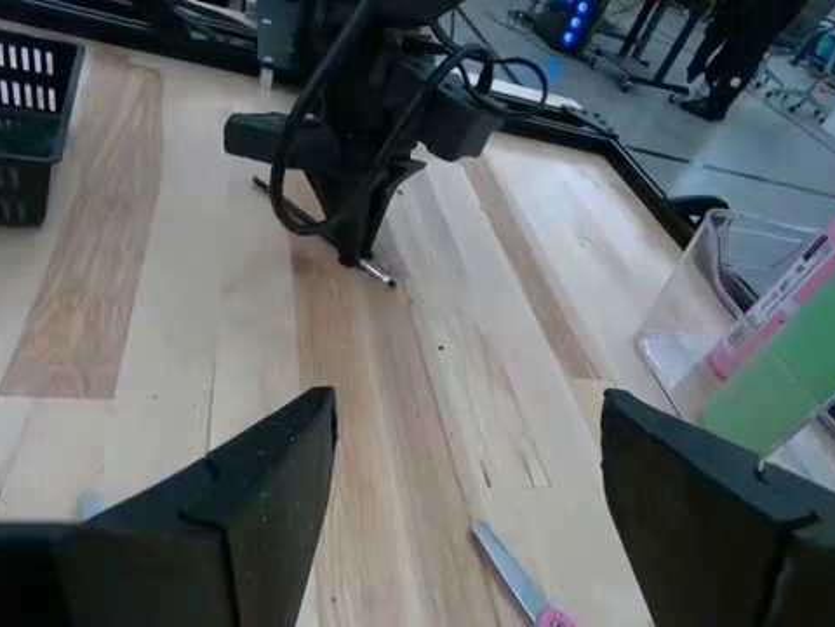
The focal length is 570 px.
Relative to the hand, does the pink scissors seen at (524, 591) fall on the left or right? Right, as far as I can tell.
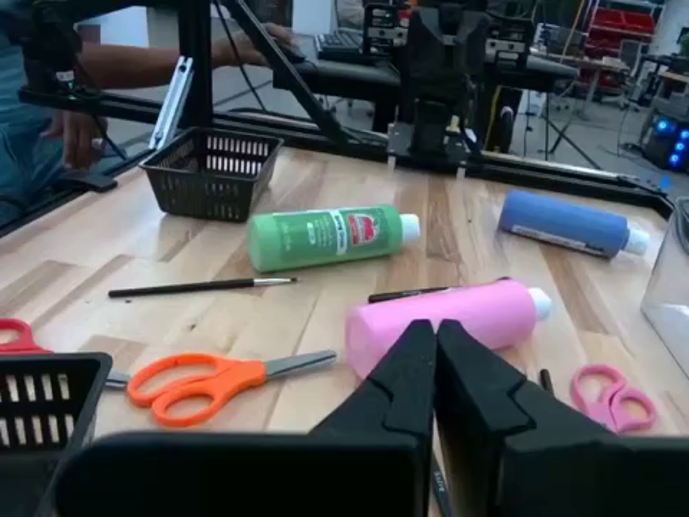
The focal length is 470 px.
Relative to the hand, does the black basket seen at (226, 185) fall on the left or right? Left, as far as I can tell.
